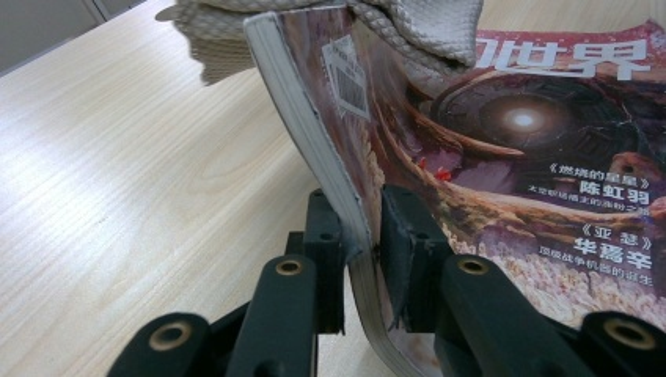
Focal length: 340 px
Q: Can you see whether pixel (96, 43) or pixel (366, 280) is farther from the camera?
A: pixel (96, 43)
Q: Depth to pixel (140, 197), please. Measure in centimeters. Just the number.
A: 21.2
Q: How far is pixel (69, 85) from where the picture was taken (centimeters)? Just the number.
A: 32.6
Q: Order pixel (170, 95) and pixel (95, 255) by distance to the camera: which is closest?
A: pixel (95, 255)
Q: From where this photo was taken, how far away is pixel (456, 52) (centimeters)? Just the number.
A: 13.0
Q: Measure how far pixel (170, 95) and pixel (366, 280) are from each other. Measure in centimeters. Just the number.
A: 26.8
